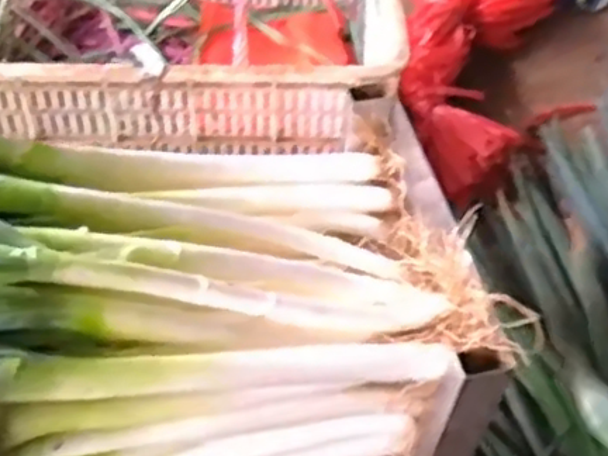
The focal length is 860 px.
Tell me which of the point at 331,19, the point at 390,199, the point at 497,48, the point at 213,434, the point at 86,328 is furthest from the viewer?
the point at 497,48

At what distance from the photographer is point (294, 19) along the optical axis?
44.27 inches

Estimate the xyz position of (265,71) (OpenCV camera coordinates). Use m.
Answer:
(-0.038, -0.154, 0.836)

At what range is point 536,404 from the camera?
93.1 cm

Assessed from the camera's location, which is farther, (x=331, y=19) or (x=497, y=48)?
(x=497, y=48)

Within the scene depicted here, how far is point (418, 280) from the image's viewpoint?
68.7cm

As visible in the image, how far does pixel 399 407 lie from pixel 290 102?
0.349 meters

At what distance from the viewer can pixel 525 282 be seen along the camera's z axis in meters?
0.989

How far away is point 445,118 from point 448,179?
0.280 feet

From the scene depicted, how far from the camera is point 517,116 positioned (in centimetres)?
122.7

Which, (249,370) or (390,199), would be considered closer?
(249,370)

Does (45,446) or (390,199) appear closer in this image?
(45,446)

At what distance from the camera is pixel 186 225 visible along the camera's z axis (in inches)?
28.19

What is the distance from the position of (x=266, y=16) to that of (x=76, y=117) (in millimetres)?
369

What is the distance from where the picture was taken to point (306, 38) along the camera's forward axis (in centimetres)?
108.7

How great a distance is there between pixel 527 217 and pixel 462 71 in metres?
0.257

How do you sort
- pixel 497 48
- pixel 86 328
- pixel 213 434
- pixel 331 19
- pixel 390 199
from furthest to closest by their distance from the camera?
pixel 497 48, pixel 331 19, pixel 390 199, pixel 213 434, pixel 86 328

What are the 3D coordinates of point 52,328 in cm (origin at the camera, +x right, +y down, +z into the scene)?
(-16.1, 6.3, 56.6)

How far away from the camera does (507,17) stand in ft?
4.210

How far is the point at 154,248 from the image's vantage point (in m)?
0.630

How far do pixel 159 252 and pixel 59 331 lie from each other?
0.095m

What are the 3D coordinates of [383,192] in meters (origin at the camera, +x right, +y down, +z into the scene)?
(0.072, -0.033, 0.777)

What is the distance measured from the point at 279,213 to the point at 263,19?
1.592 ft
